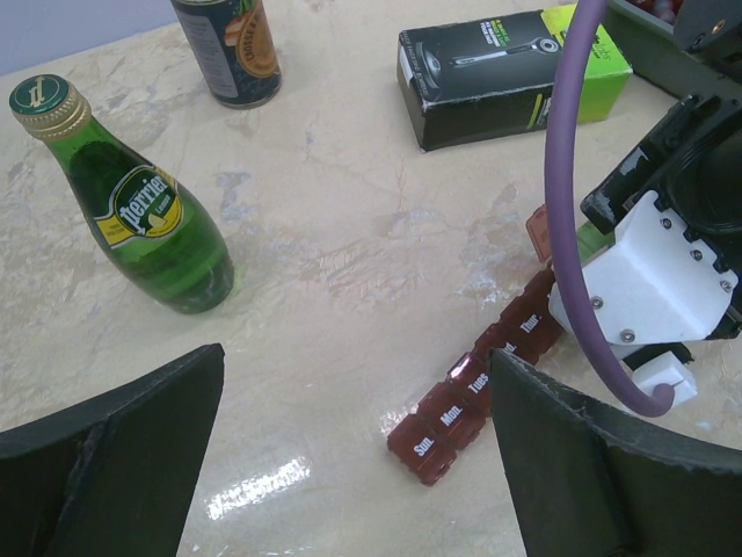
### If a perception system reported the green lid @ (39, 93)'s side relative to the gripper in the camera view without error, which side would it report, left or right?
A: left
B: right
A

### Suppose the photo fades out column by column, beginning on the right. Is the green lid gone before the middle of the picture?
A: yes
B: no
B

